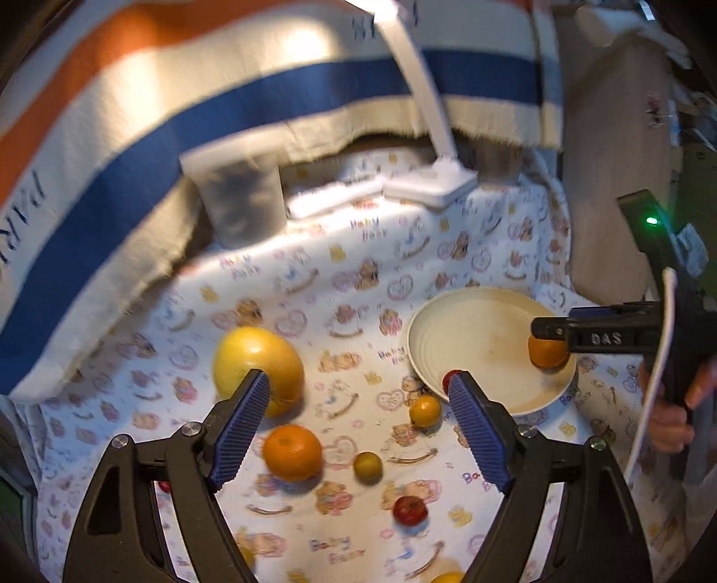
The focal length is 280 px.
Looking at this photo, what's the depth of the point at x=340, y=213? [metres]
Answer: 0.281 metres from the camera.
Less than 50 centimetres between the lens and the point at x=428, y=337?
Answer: yes
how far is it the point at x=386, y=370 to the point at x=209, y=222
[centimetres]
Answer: 24.8 centimetres
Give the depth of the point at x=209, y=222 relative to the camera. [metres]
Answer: I'd say 0.252 metres.
